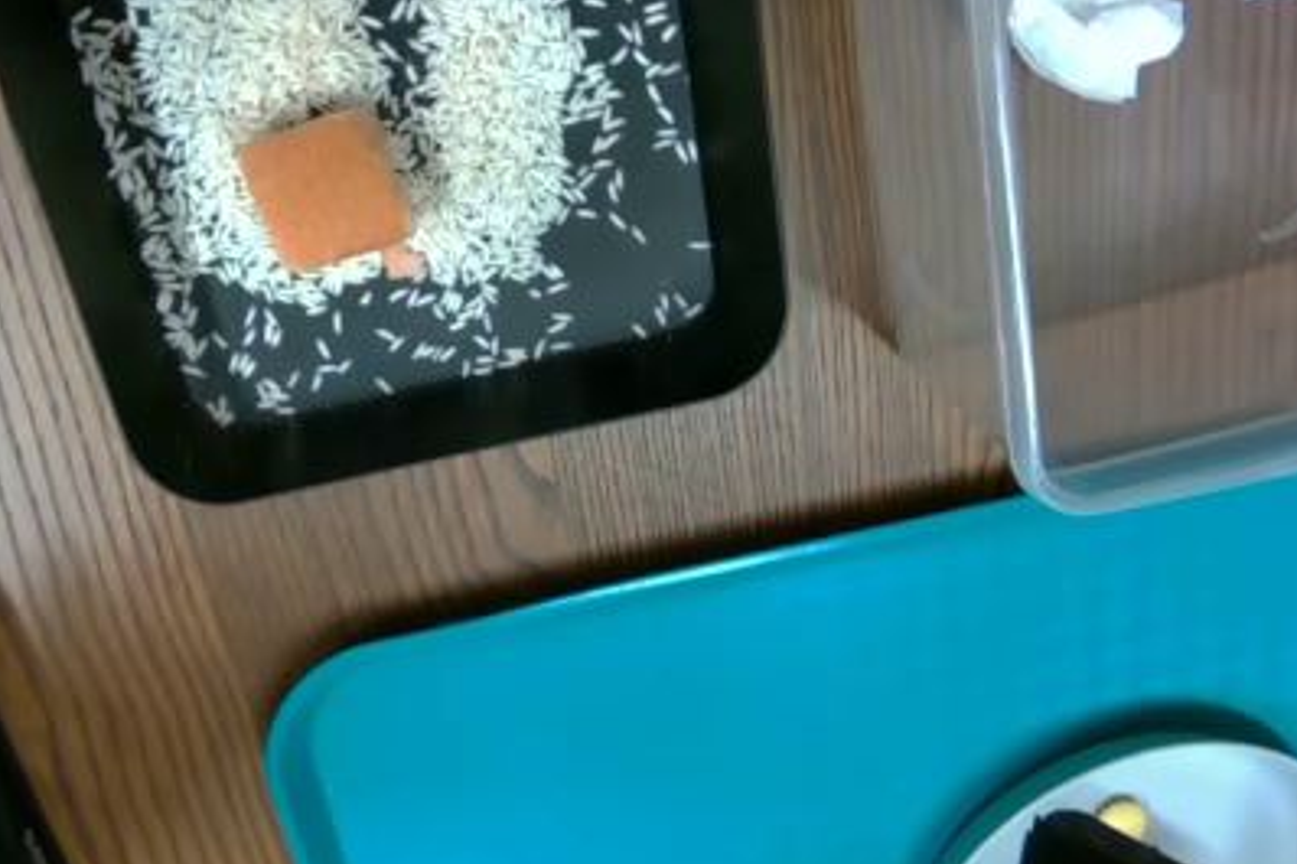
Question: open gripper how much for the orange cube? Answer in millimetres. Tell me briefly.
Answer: Around 37 mm across.

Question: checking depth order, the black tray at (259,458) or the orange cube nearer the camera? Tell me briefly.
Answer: The orange cube.

